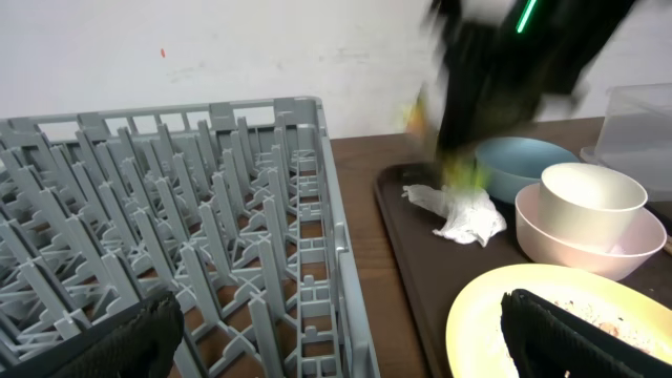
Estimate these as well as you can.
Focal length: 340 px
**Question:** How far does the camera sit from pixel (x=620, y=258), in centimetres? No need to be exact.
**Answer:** Pixel (x=620, y=258) is at a depth of 27 cm.

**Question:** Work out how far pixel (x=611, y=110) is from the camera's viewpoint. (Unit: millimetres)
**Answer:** Seen from the camera, pixel (x=611, y=110) lies at a depth of 443 mm.

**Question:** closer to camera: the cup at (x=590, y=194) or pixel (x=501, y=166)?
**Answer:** Of the cup at (x=590, y=194) and pixel (x=501, y=166), the shallower in depth is the cup at (x=590, y=194).

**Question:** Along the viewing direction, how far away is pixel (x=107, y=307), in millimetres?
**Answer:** The estimated depth of pixel (x=107, y=307) from the camera is 284 mm.

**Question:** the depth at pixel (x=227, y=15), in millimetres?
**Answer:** In camera coordinates, pixel (x=227, y=15) has a depth of 509 mm.

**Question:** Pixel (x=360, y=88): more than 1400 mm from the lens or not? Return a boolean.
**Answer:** False

